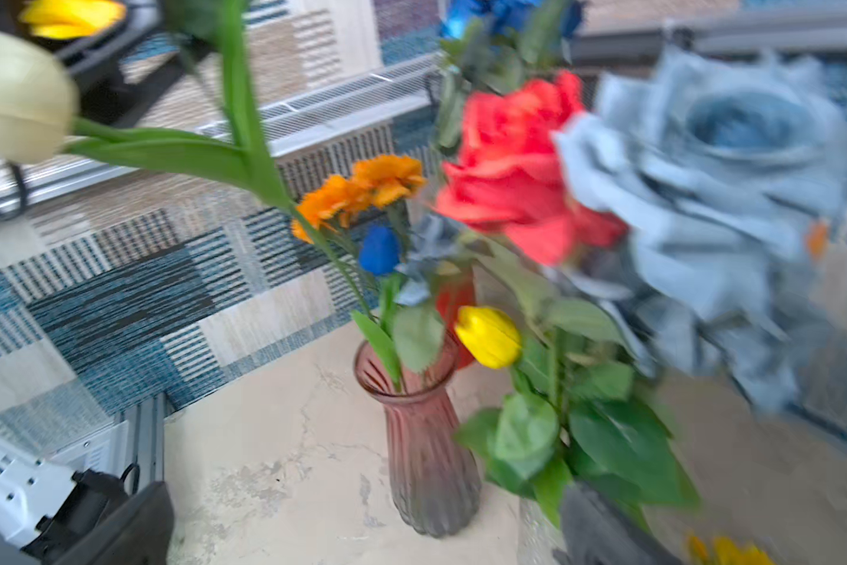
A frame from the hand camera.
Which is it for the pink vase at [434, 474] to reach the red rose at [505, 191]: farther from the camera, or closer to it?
Closer
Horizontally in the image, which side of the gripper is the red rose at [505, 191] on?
Right
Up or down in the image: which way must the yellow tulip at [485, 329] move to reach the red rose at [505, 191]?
Up
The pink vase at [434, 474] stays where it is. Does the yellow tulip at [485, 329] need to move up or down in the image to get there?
Down
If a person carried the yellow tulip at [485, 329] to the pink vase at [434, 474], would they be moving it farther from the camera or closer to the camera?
Farther
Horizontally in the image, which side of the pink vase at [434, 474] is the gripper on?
Left
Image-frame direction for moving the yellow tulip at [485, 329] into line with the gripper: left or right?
Left
